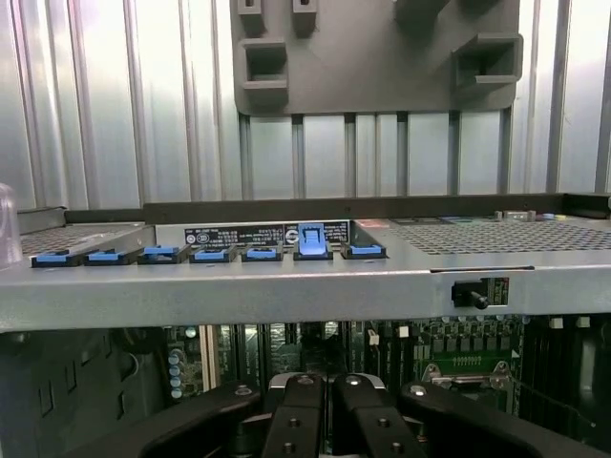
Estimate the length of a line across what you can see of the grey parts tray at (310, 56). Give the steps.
Actual span ≈ 18.1 cm
Edge pixels: (234, 57), (521, 57)
Apparent span = 521 - 234 = 287 px
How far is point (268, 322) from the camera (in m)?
0.127
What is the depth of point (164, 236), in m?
0.276
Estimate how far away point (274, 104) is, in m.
0.275
